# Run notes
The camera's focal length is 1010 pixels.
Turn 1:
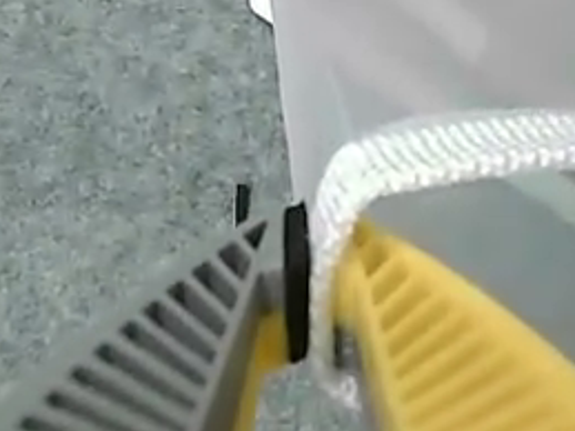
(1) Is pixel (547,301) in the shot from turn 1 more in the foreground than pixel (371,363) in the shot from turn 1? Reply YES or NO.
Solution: NO
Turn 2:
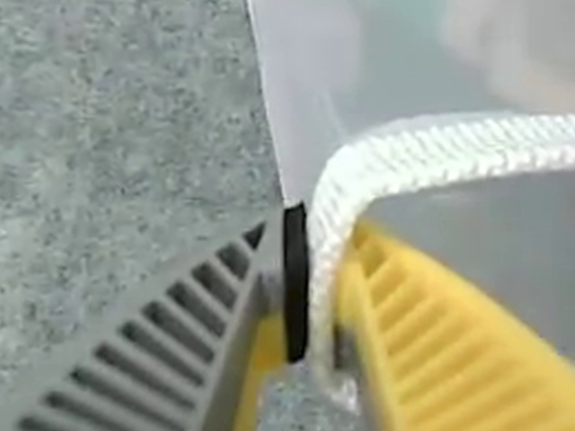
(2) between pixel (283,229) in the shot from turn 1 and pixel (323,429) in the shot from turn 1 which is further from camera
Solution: Pixel (323,429) in the shot from turn 1
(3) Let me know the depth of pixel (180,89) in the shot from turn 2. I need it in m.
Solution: 0.301 m
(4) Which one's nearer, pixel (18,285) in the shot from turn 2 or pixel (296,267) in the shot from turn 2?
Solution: Pixel (296,267) in the shot from turn 2
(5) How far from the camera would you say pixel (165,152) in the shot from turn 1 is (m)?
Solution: 0.302 m
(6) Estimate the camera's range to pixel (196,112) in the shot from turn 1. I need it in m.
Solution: 0.303 m
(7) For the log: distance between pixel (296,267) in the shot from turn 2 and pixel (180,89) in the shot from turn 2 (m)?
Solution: 0.182 m
